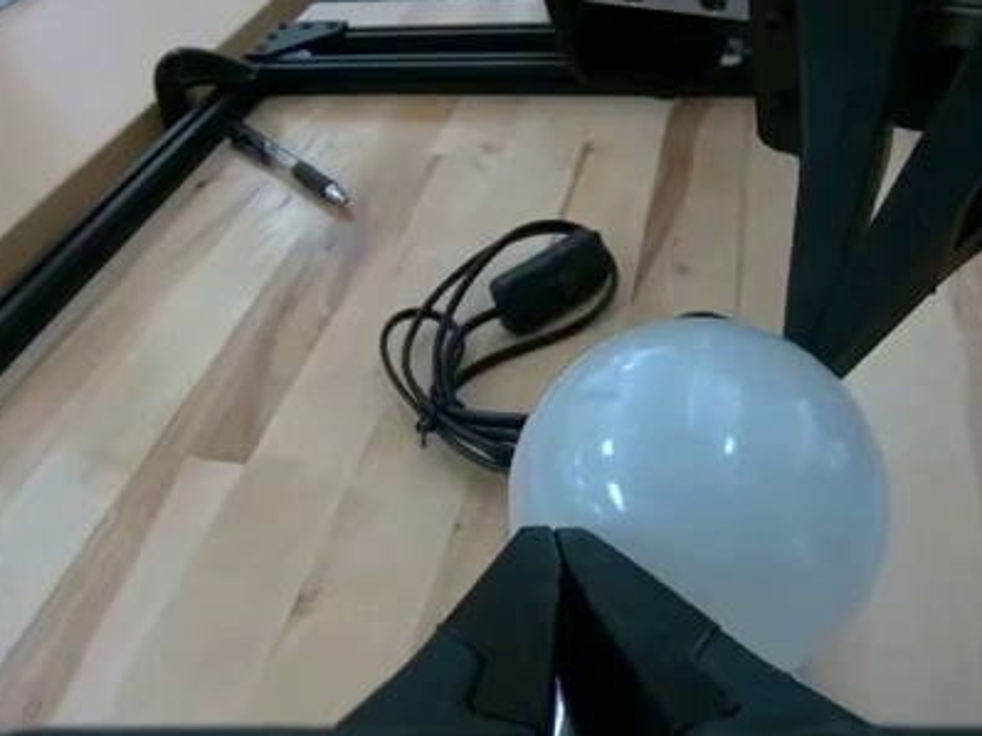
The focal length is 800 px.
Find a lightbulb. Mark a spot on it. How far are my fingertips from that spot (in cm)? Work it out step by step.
Where the fingertips would meet: pixel (557, 562), depth ≈ 11.0 cm
Lightbulb: pixel (699, 450), depth ≈ 11.2 cm
Forward = object depth − fingertip depth = 11.2 − 11.0 = 0.2 cm
Right of the fingertips ≈ 2.0 cm
Down from the fingertips ≈ -1.5 cm
Total distance = √(forward² + right² + down²) = √(0.2² + 2.0² + (-1.5)²) = 2.5 cm
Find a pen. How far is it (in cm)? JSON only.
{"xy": [255, 144], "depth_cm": 50.7}
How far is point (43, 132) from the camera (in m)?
0.55
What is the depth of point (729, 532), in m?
0.11
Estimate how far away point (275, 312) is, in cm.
38.9
